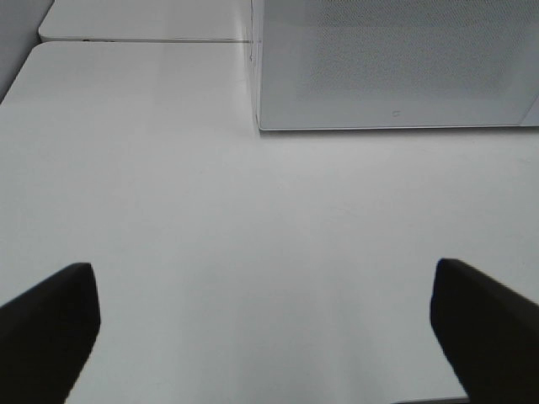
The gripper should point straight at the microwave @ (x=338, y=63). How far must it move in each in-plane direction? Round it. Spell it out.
right: eight centimetres; up: four centimetres

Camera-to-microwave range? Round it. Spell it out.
forty-four centimetres

